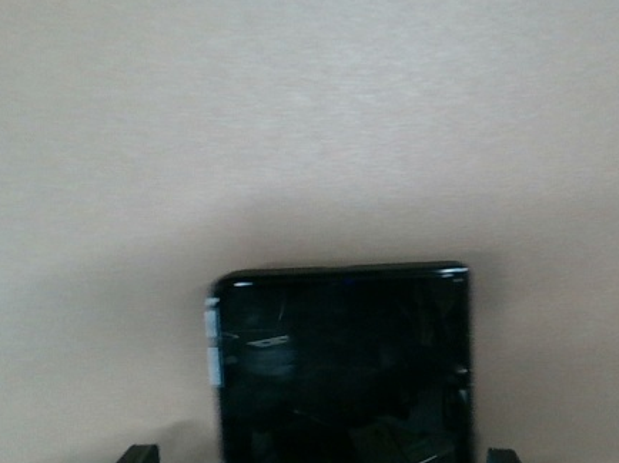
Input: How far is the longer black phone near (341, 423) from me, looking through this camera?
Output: I'd say 145 millimeters.
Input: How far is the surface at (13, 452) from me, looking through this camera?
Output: I'd say 168 millimeters.
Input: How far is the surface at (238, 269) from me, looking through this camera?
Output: I'd say 159 millimeters.
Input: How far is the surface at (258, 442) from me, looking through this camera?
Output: I'd say 146 millimeters.
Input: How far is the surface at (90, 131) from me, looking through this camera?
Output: I'd say 159 millimeters.
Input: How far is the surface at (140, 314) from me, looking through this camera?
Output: I'd say 162 millimeters.
